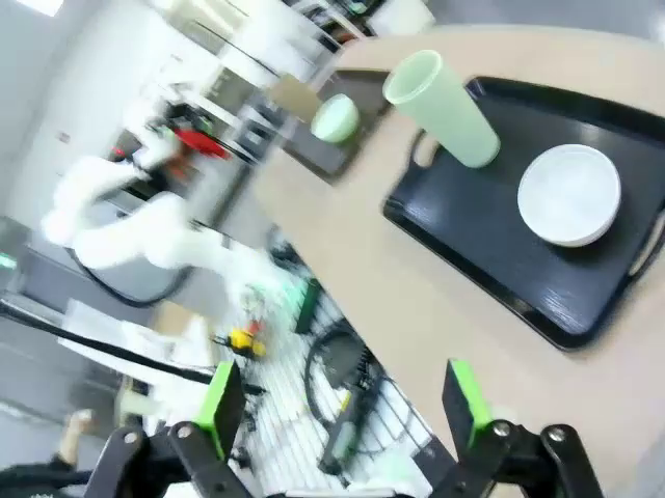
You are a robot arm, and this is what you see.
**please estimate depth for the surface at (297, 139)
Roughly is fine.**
41 in

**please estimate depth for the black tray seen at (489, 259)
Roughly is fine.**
17 in

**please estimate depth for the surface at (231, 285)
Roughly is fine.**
42 in

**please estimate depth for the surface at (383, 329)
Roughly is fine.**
21 in

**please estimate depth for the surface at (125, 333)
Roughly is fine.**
47 in

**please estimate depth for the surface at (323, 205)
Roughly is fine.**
31 in

